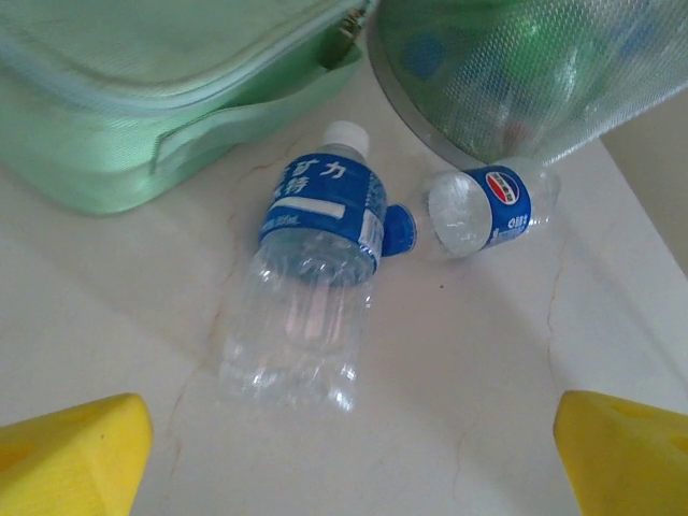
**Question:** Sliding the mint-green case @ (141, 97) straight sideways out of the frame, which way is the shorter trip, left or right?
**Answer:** left

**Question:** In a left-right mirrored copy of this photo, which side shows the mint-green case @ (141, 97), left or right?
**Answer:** right

